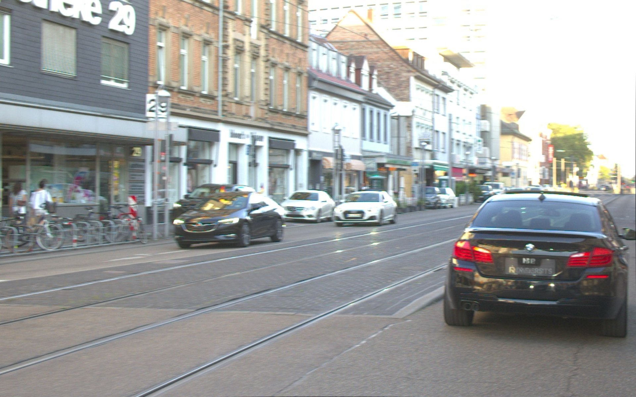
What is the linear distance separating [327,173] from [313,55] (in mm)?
7228

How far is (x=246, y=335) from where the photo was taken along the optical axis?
37.0 feet

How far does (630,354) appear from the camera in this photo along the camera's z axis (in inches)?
423

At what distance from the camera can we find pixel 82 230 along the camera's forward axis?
104ft

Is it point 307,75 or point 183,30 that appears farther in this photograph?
point 307,75

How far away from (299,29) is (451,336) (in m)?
48.4

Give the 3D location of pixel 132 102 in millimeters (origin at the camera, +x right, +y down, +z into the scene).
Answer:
(-6391, -3184, 39522)

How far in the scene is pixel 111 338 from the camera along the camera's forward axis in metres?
11.0

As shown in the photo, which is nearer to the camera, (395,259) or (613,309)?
(613,309)

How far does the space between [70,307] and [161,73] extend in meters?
28.8

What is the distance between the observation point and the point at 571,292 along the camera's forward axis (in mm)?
10606

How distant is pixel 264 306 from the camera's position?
1401 cm

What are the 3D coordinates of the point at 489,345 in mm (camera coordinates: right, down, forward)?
(1679, 1456, 10997)

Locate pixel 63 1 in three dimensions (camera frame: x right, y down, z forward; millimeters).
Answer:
(-7714, -5849, 34626)

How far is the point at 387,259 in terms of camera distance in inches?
891

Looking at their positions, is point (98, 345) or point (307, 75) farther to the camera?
point (307, 75)

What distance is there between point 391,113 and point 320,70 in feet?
60.6

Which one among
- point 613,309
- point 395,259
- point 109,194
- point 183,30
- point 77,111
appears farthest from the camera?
point 183,30

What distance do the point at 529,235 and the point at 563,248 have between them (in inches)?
13.3

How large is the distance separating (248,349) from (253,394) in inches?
88.8

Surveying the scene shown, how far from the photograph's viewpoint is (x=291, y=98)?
57.5m

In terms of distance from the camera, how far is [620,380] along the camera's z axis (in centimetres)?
939

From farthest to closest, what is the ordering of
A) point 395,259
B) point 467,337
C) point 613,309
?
point 395,259
point 467,337
point 613,309
